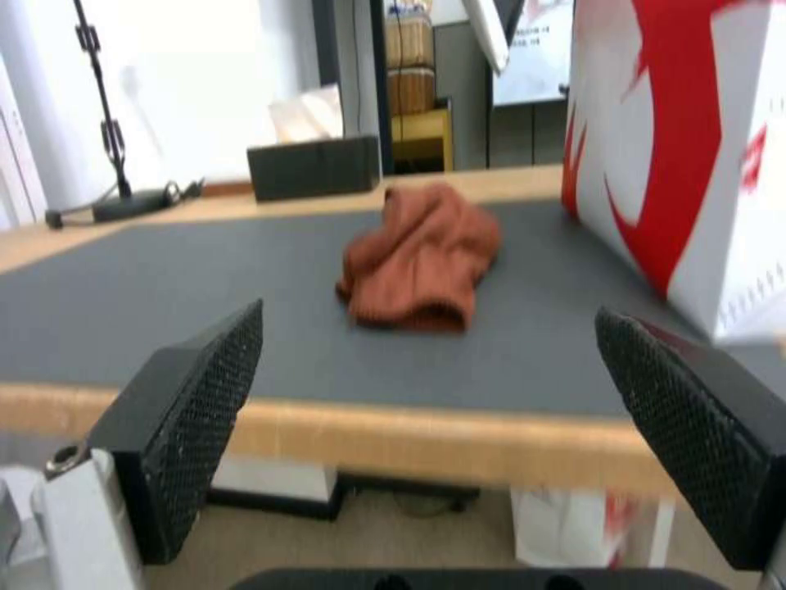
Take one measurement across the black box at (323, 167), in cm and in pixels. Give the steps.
Actual size ≈ 23.9 cm
Opposite edges: (251, 175), (379, 162)
Size in the image = √((379 - 251)² + (175 - 162)²) = 129 px
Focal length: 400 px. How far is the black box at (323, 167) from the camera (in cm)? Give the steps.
Distance = focal length × actual size / size in the image = 400 × 23.9 / 129 = 74.1 cm
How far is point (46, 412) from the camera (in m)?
0.258
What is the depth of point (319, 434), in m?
0.209
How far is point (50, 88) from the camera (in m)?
0.974
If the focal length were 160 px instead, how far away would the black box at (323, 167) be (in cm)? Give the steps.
Distance = focal length × actual size / size in the image = 160 × 23.9 / 129 = 29.6 cm
